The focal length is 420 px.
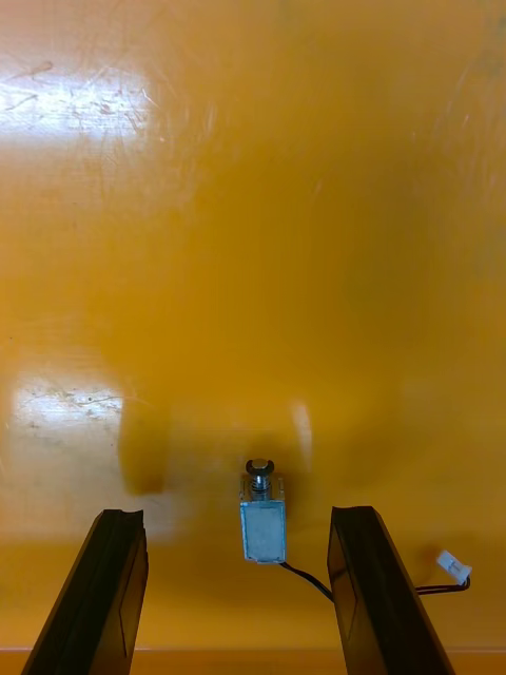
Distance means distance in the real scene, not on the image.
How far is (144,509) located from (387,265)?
0.293 feet

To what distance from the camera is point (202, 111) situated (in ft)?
0.242

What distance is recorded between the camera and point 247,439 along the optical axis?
0.104 m

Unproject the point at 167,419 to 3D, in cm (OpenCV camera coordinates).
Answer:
(-1.8, 2.2, 10.1)

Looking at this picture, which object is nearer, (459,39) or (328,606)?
(459,39)

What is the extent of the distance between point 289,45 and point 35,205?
55 millimetres

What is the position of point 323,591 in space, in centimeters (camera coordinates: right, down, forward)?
(2.5, 8.1, 12.7)

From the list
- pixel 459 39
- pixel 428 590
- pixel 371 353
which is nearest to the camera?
pixel 459 39

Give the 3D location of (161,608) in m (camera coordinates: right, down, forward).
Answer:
(-0.026, 0.090, 0.131)

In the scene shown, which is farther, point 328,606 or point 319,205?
point 328,606

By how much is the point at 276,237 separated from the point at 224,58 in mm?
33

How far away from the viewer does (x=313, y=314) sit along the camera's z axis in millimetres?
90

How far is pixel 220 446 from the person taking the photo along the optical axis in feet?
0.344

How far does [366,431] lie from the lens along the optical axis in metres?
0.104

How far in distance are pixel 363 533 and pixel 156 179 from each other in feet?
0.283

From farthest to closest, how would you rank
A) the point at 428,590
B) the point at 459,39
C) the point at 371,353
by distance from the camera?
the point at 428,590 → the point at 371,353 → the point at 459,39

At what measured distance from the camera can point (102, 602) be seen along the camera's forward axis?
7.7 cm

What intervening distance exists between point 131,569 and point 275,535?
3.6 centimetres

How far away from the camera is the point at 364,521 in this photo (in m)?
0.094

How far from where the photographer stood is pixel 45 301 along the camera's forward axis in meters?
0.088

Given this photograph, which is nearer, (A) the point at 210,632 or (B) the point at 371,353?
(B) the point at 371,353

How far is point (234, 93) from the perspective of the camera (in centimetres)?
7.3

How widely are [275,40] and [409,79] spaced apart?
0.025 metres
